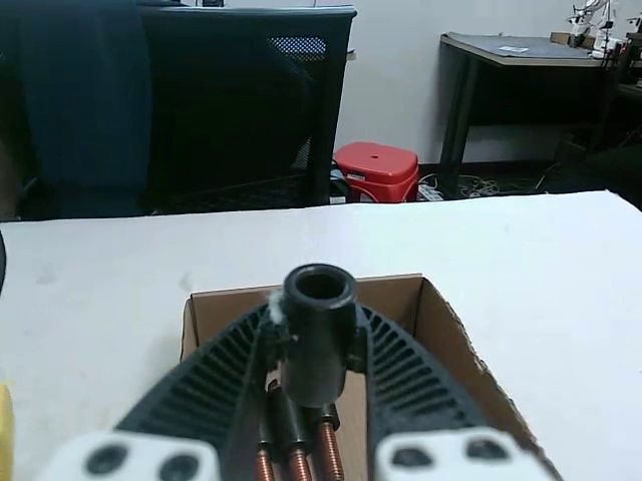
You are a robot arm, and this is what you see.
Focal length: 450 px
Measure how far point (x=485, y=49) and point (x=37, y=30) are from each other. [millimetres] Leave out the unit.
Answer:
1537
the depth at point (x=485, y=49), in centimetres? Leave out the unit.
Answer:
162.2
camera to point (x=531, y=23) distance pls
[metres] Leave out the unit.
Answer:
1.886
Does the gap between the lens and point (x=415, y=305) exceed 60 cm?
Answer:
no
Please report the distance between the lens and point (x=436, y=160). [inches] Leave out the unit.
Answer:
83.2
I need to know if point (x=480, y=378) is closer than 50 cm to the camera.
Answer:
yes
